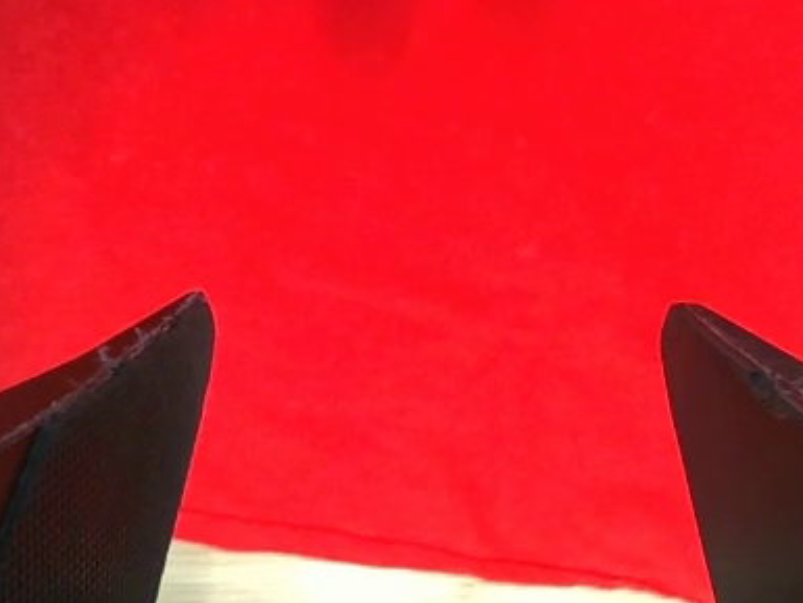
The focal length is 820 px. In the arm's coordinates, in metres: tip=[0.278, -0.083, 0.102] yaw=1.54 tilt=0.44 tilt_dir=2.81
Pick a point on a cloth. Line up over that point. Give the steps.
Cloth: pixel (453, 38)
Where the gripper would land: (402, 138)
Gap right in the picture ≈ 0.014 m
Gap up in the picture ≈ 0.028 m
Picture right, in the arm's axes = (cos(yaw), sin(yaw)) = (cos(1.54), sin(1.54)) = (0.031, 1.000)
Picture up, in the arm's axes = (-sin(yaw), cos(yaw)) = (-1.000, 0.031)
Move = gap right × picture right + gap up × picture up = 0.014 × (0.031, 1.000) + 0.028 × (-1.000, 0.031) = (-0.028, 0.015) m
Target = tip + move = (0.278, -0.083) + (-0.028, 0.015) = (0.250, -0.068) m
Length of the move = √((-0.028)² + 0.015²) = 0.032 m
Already lined up (within 0.02 m)? 0.032 ≥ 0.02, so no
